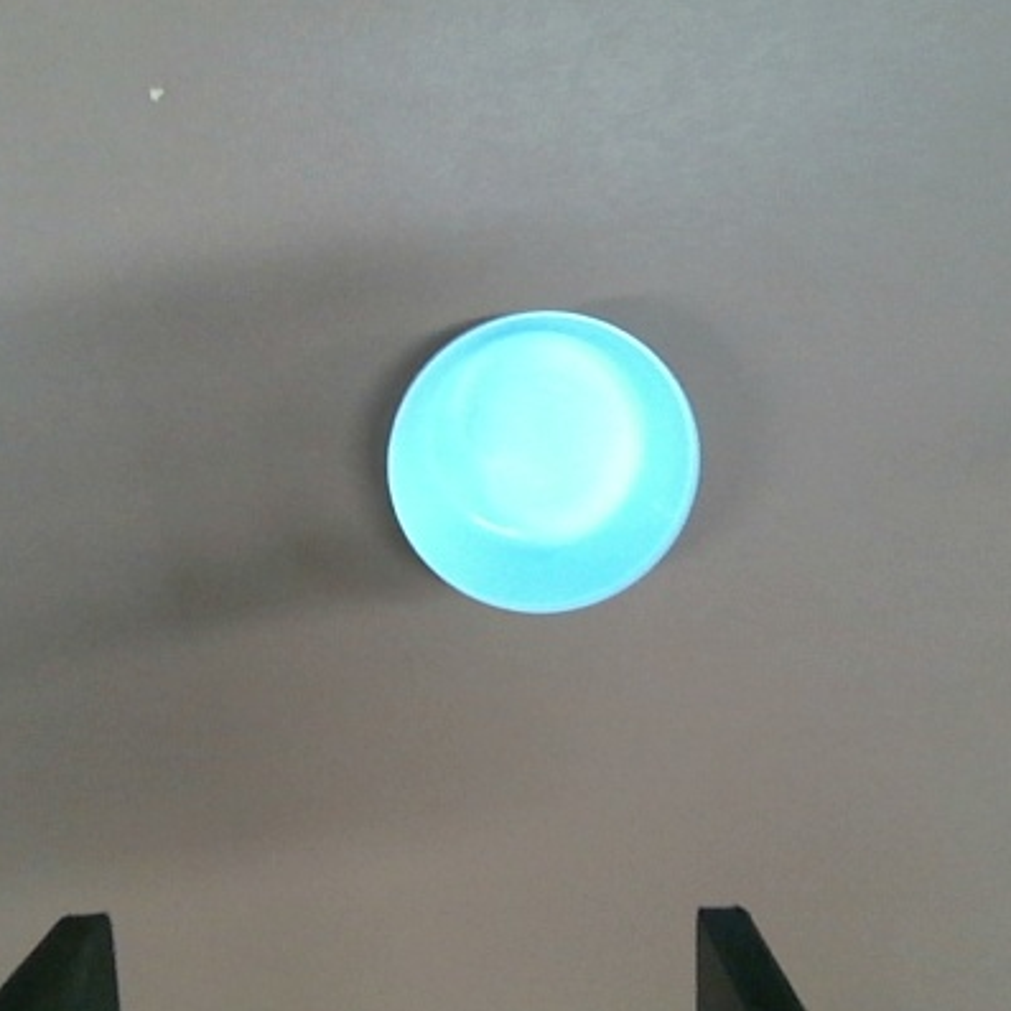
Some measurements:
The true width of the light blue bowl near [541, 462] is 120 millimeters.
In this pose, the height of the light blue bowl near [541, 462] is 33 millimeters.
